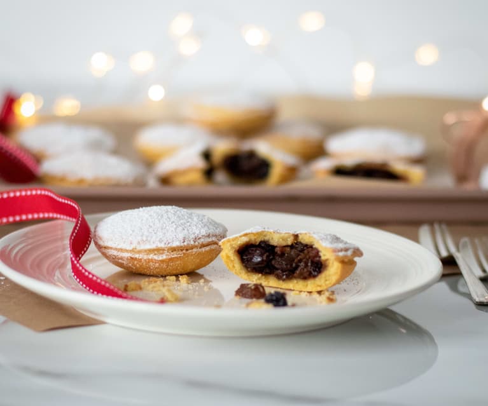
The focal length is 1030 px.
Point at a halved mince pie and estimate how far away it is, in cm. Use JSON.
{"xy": [290, 258], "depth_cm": 49.9}
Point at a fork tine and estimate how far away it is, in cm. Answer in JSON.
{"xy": [440, 241], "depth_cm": 60.5}
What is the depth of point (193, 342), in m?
0.446
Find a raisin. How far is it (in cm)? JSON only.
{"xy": [250, 291], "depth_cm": 48.0}
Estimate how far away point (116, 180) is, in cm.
80.2
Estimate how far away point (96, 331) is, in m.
0.454
